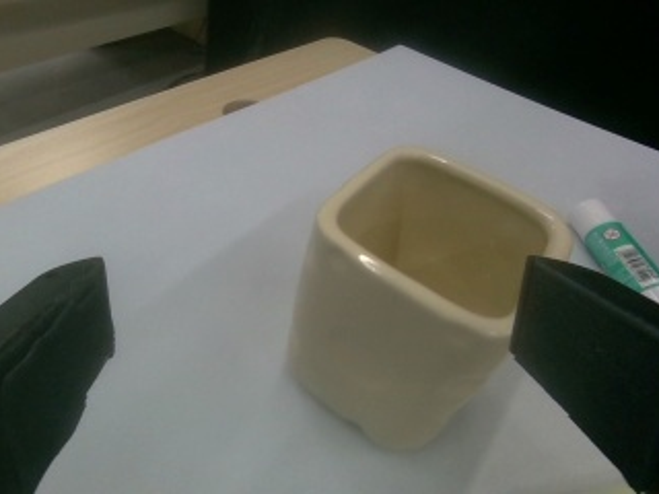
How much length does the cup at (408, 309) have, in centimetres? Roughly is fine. 12 centimetres end to end.
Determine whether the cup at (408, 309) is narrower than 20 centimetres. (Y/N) Y
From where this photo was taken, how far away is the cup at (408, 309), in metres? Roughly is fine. 0.14 metres.
